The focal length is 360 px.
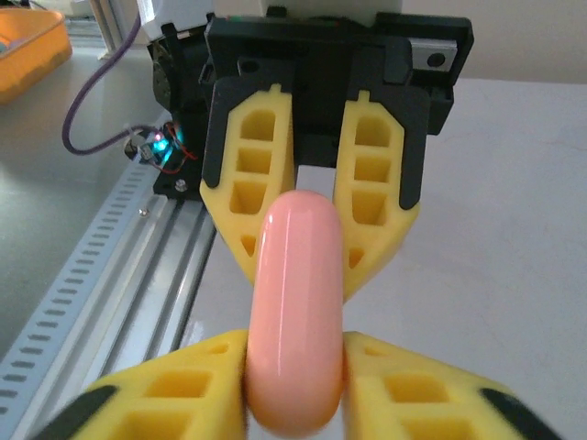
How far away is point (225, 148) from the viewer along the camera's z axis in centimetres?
11.4

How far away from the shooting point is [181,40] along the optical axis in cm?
34.4

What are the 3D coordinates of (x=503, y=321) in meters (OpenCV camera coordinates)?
(0.179, 0.086, 0.302)

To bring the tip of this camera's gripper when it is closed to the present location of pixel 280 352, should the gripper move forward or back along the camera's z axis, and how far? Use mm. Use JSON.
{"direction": "back", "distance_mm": 20}

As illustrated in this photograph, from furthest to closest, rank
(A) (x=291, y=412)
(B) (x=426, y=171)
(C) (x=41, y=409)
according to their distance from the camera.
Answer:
(B) (x=426, y=171), (C) (x=41, y=409), (A) (x=291, y=412)

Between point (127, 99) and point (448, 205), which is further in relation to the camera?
point (127, 99)

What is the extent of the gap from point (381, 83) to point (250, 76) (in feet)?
0.141

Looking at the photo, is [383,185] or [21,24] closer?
[383,185]

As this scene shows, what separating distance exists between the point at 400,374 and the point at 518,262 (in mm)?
338

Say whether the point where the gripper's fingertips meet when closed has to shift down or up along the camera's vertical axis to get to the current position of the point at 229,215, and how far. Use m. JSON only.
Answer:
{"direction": "up", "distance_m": 0.035}

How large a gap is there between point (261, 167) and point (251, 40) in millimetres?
46

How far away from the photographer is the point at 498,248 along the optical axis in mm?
355

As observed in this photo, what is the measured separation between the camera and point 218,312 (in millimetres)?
308

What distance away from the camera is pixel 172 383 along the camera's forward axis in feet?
0.232

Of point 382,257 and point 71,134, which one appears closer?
point 382,257

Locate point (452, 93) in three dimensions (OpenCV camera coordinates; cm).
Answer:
(6.3, -4.9, 14.0)

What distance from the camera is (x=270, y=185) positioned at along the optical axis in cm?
11.0

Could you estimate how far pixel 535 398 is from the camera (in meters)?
0.260

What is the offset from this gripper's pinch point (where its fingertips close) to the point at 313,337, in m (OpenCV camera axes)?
(0.003, -0.009, -0.019)

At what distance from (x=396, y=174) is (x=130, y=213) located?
0.346 metres

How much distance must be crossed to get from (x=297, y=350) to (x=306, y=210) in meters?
0.033

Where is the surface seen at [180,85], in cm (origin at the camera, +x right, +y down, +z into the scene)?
(-11.3, -13.6, 36.4)

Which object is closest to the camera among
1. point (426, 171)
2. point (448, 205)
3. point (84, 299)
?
point (84, 299)

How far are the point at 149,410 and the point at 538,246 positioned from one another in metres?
0.405

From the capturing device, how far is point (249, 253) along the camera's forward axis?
10.6 centimetres

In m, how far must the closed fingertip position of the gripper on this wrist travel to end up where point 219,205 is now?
0.047

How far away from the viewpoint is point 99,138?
1.567 ft
